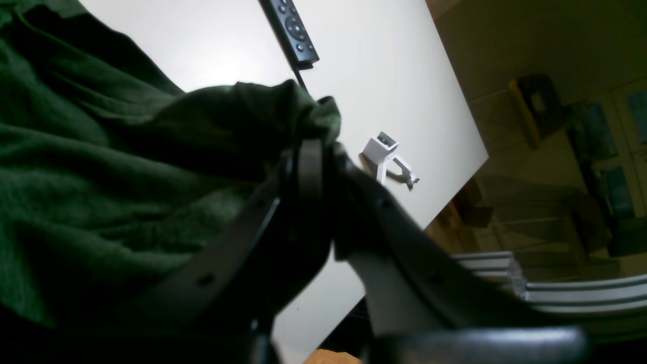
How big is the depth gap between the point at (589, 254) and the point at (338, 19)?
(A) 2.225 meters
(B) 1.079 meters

(B) 1.079 meters

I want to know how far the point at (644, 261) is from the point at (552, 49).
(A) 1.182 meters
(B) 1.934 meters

(A) 1.182 meters

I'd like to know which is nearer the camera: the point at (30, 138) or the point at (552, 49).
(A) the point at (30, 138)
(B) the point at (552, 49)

(A) the point at (30, 138)

